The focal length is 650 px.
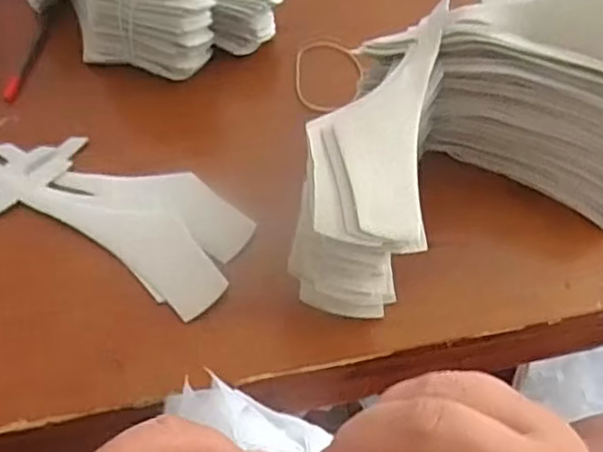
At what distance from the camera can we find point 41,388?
0.415 metres

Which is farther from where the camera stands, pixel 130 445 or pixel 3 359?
pixel 3 359

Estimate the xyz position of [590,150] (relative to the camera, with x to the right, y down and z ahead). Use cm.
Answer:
(22.2, -5.8, 49.8)

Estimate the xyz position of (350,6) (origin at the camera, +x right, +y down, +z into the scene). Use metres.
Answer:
(0.050, -0.224, 0.657)

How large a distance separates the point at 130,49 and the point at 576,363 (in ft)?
2.033

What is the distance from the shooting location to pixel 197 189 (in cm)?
50.1

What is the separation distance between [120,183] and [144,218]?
0.041m

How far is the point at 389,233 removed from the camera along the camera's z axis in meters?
0.377

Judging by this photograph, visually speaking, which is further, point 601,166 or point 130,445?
point 601,166

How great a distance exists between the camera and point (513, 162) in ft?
1.755

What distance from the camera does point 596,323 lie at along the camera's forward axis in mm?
491

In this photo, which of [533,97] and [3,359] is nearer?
[3,359]

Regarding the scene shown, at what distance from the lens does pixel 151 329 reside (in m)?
0.442

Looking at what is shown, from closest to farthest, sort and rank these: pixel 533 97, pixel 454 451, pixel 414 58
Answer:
pixel 454 451 → pixel 414 58 → pixel 533 97

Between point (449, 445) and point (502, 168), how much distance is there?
39.4cm

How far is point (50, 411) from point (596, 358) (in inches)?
24.97

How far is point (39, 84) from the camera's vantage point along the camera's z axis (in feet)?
1.901

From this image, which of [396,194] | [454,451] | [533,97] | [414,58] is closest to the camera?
[454,451]

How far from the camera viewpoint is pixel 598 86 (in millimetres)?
470

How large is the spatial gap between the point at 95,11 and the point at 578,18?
15.46 inches

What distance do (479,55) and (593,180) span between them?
0.136 metres

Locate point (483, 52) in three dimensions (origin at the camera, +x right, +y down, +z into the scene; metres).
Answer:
(0.136, -0.129, 0.481)

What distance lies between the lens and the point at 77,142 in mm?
537
